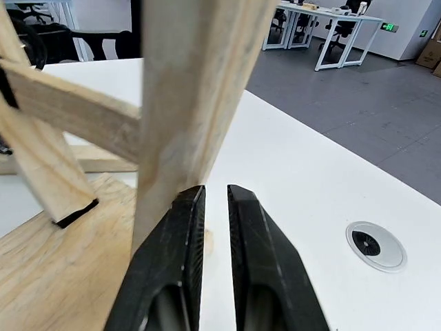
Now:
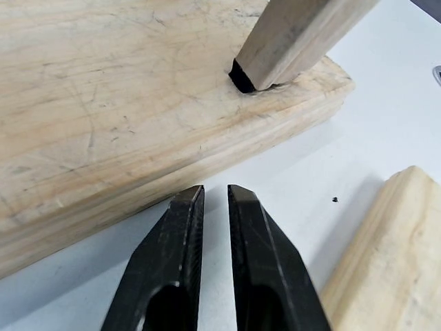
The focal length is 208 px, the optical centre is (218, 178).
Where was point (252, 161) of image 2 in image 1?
out of view
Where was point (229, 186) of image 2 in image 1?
on the gripper
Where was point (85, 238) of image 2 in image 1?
out of view
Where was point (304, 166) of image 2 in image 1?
out of view
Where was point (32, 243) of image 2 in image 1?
out of view
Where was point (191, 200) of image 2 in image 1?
on the gripper
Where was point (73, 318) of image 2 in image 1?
out of view
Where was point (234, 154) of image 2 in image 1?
out of view
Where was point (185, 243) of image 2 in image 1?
on the gripper
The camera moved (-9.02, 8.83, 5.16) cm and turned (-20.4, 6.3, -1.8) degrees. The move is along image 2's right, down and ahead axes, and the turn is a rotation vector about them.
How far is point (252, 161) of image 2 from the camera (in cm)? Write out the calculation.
Match in image 1: out of view, so can't triangulate
Depth ≈ 11.8 cm
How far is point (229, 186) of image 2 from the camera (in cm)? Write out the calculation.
Match in image 1: it moves with the camera, so can't triangulate
Depth ≈ 9.2 cm
